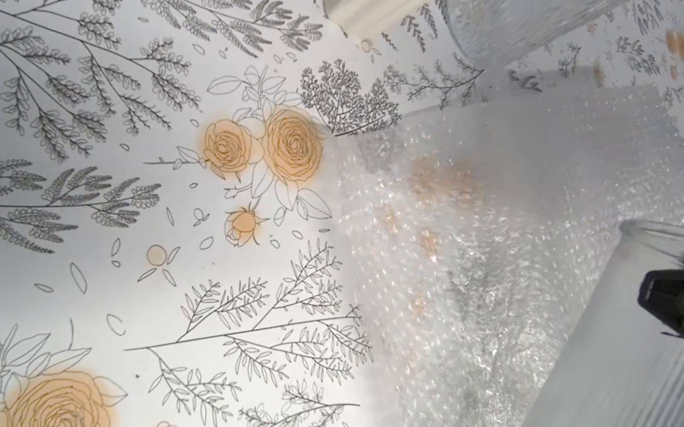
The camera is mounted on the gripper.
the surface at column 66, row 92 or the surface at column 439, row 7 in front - the surface at column 66, row 92
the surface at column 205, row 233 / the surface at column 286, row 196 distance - 5.3 cm
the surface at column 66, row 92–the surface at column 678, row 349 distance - 27.9 cm
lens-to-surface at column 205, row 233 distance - 20.7 cm
